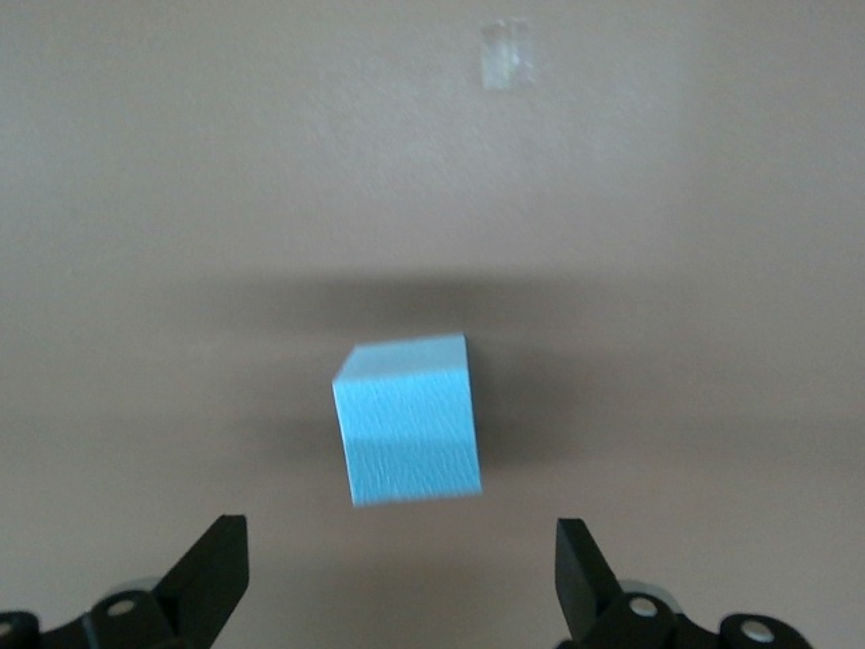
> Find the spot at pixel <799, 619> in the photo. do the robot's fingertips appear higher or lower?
higher
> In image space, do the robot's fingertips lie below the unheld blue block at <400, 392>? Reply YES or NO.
YES
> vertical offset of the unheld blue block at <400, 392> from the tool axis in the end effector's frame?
up: 3.0 cm
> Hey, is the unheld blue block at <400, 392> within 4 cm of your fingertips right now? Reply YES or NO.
NO
